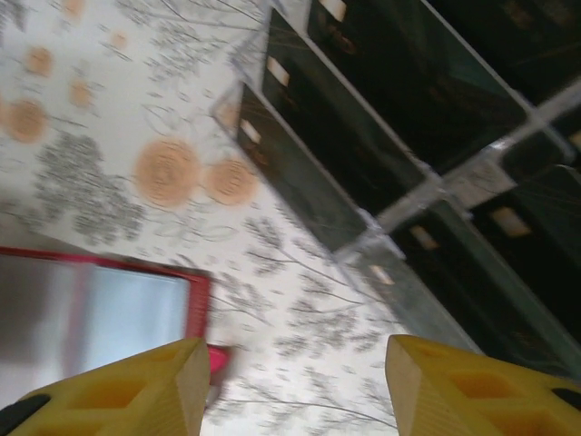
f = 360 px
The depth of the surface at column 381, row 44 is 4.5 inches.
The offset in depth of the credit cards at column 363, row 127 relative to the surface at column 411, row 48 is 0.9 inches.
Along the camera's viewing axis, the surface at column 410, row 164 is 5.0 inches out.
